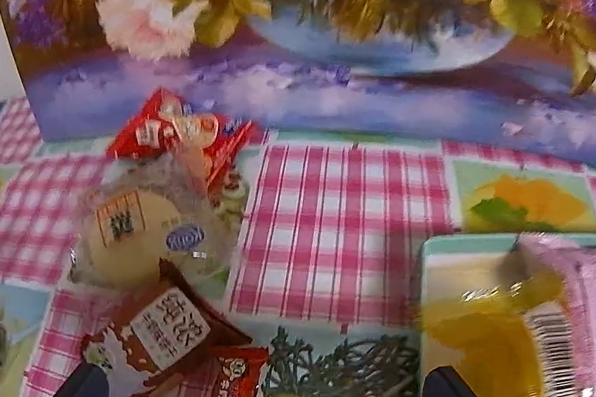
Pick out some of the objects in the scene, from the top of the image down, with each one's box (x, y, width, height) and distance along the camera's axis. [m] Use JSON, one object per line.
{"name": "red snack package", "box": [106, 88, 148, 103], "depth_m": 0.219}
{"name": "yellow snack package", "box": [70, 149, 162, 139], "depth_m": 0.188}

